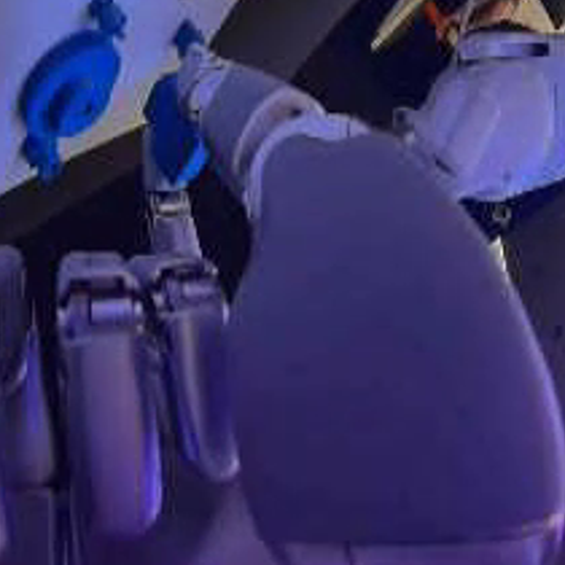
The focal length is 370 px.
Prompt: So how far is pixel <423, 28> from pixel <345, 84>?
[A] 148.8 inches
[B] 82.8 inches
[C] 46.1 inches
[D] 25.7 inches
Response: [D] 25.7 inches

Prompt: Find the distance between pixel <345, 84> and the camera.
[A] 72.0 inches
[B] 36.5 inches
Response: [A] 72.0 inches

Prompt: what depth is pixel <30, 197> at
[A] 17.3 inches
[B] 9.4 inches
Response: [B] 9.4 inches

